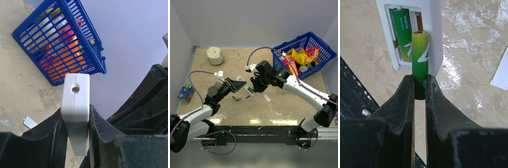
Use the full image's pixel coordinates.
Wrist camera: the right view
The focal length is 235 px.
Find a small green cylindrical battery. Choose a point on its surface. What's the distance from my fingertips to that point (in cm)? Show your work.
Where the fingertips would meet: pixel (420, 79), depth ≈ 14.9 cm
Small green cylindrical battery: pixel (419, 53), depth ≈ 13.3 cm
Forward = object depth - fingertip depth = 13.3 - 14.9 = -1.6 cm
Right of the fingertips ≈ 0.0 cm
Down from the fingertips ≈ -1.7 cm
Total distance = sqrt(forward^2 + right^2 + down^2) = sqrt((-1.6)^2 + 0.0^2 + (-1.7)^2) = 2.3 cm
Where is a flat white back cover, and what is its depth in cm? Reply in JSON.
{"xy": [506, 68], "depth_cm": 33.0}
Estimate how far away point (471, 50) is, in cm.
33.5
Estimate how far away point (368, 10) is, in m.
0.350
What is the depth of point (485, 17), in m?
0.320
